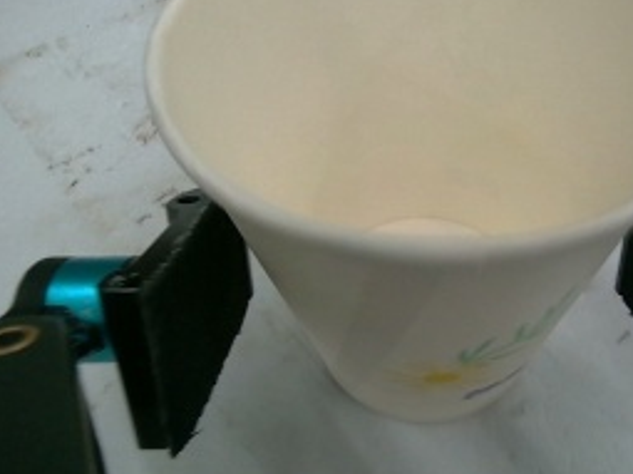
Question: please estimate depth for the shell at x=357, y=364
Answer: I don't see a shell.

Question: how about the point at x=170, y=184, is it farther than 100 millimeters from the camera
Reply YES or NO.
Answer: YES

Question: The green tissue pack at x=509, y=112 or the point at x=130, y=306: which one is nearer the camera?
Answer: I can't see the green tissue pack here.

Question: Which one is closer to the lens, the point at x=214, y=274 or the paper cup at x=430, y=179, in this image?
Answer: the point at x=214, y=274

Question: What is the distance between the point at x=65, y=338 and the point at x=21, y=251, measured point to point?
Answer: 106 millimeters

